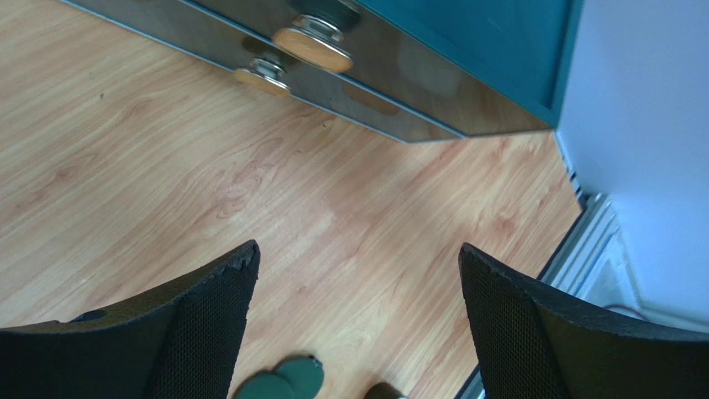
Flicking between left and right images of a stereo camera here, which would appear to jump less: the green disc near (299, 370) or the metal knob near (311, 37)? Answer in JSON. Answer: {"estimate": "the green disc"}
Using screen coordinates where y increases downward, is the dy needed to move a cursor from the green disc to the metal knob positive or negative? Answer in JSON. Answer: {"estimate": "negative"}
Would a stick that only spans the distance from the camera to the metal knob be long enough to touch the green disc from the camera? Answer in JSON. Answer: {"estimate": "no"}
